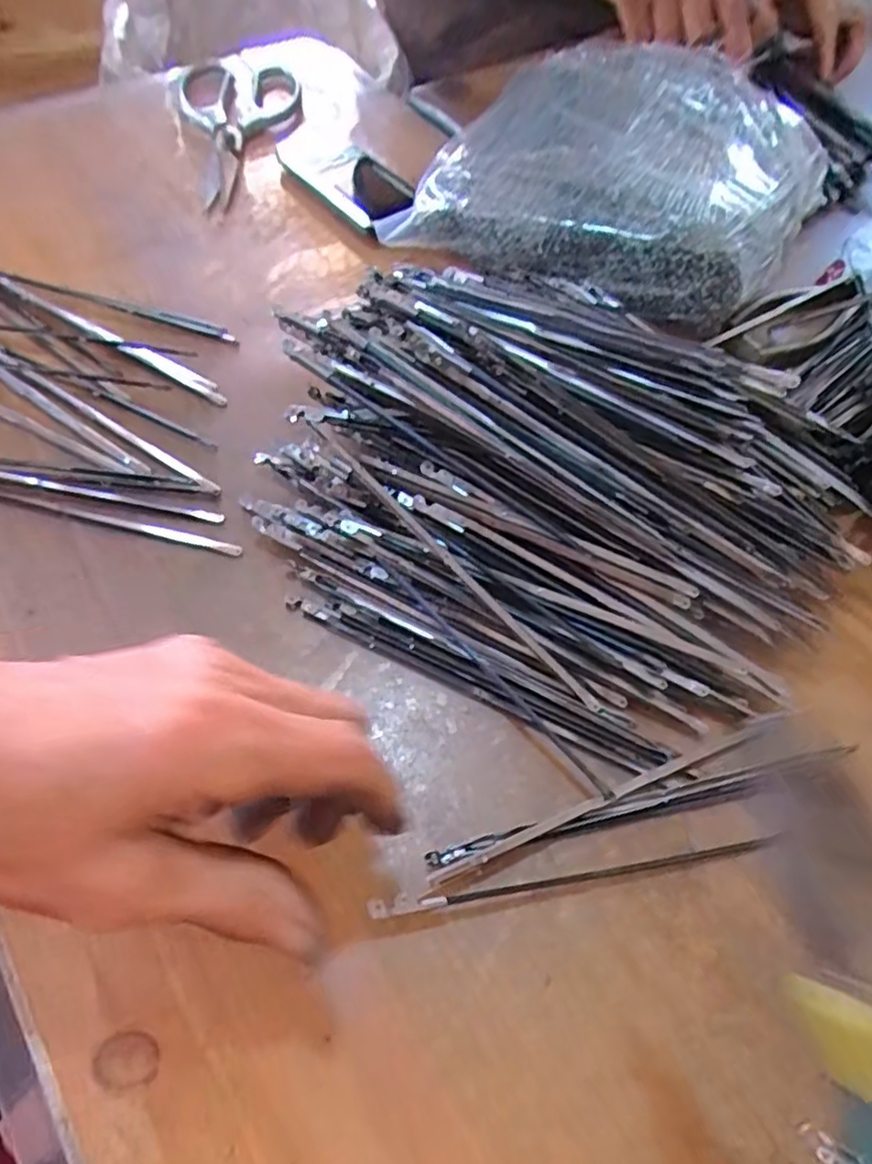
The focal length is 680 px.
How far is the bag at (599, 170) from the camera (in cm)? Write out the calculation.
Endpoints: (376, 233), (825, 156)
Physical size: about 30.5 cm
Apparent size = sqrt((825 - 376)^2 + (233 - 156)^2) = 456 px
Distance = focal length * physical size / apparent size = 680 * 30.5 / 456 = 45.5 cm
